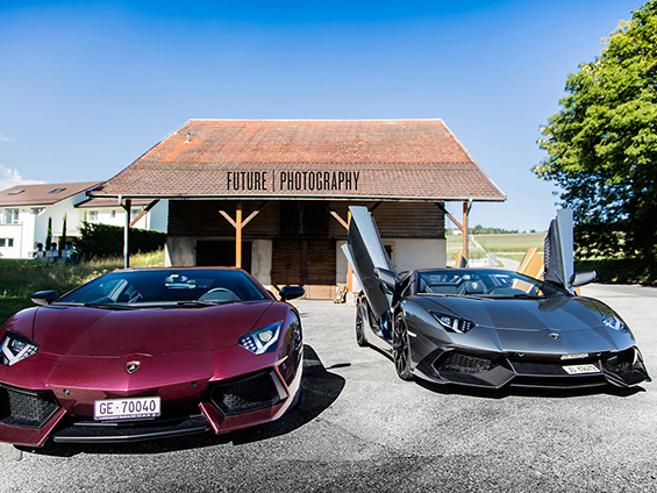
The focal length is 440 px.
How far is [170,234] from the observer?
16.1 metres

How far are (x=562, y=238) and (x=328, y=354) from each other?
307 cm

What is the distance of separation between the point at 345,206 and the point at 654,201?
1423 centimetres

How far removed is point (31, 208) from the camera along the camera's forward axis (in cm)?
4192

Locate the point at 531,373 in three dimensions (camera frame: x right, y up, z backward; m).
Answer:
(1.44, -0.90, -3.15)

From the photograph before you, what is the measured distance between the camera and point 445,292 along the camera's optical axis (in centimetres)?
462

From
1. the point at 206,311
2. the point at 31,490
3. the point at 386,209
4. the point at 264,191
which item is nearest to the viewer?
the point at 31,490

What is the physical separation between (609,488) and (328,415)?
5.48 feet

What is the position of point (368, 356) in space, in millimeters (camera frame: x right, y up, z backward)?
(465, -1299, -5223)

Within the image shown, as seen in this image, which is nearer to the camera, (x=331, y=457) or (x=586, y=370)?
(x=331, y=457)

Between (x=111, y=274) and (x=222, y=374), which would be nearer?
(x=222, y=374)

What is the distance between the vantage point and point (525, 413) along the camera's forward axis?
125 inches

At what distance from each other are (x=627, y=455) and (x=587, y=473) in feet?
1.37

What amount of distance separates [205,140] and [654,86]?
19.1 meters

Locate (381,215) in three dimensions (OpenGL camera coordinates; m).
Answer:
(1.89, 1.10, -15.70)

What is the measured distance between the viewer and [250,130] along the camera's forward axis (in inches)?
719

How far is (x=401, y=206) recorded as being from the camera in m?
15.6

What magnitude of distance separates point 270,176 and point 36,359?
11735 millimetres

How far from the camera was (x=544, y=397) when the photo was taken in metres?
3.56

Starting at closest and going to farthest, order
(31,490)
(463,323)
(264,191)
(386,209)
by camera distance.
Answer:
(31,490) → (463,323) → (264,191) → (386,209)

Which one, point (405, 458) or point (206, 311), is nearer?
point (405, 458)

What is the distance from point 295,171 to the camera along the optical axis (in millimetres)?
13987

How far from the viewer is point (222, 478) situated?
2.17m
